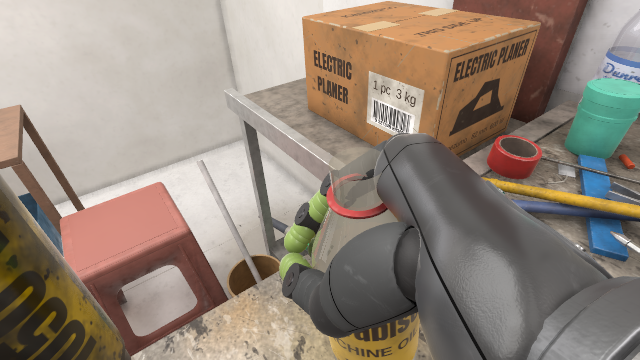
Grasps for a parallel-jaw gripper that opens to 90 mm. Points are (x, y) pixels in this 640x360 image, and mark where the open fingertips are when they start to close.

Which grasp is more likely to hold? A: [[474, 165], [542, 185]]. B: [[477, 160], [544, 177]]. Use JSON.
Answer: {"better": "B", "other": "slips"}

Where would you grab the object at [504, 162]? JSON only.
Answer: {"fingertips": [[480, 154], [545, 171]]}

